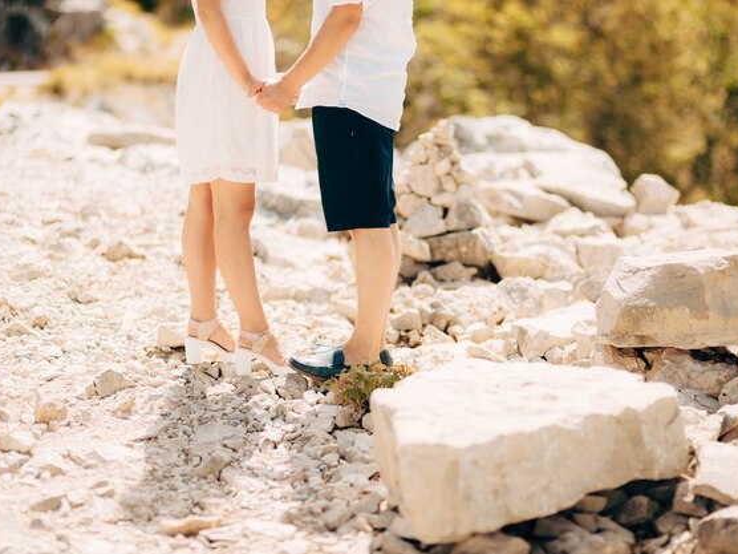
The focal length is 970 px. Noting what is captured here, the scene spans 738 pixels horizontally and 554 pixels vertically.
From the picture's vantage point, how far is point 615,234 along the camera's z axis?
7.77m

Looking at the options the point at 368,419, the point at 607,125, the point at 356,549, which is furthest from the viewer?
the point at 607,125

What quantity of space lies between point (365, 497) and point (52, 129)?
781 centimetres

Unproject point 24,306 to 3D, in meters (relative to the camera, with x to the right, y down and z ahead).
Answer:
(-1.84, 0.16, 5.21)

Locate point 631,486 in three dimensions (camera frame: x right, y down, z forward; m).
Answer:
(0.86, 0.69, 3.18)

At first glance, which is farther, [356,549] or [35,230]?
[35,230]

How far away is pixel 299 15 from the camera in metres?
17.7

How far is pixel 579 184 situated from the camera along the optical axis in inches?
329

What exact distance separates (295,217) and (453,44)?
10.0 m

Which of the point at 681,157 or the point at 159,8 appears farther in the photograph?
the point at 159,8

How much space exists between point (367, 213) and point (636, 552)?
68.7 inches

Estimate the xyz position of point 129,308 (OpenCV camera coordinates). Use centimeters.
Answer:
(-135, 18, 551)

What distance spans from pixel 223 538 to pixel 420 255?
11.3ft

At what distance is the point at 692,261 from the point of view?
3.94m

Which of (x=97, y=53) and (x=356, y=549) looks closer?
(x=356, y=549)

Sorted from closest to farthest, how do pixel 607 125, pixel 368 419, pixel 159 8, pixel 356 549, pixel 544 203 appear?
pixel 356 549 < pixel 368 419 < pixel 544 203 < pixel 607 125 < pixel 159 8

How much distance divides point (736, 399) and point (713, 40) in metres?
17.1

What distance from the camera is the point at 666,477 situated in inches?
122

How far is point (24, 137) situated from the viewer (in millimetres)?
9676

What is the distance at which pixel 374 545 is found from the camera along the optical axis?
3.04 metres

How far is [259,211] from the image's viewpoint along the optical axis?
7.93 meters

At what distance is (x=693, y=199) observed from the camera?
55.4ft

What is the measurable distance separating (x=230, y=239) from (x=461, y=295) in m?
2.07
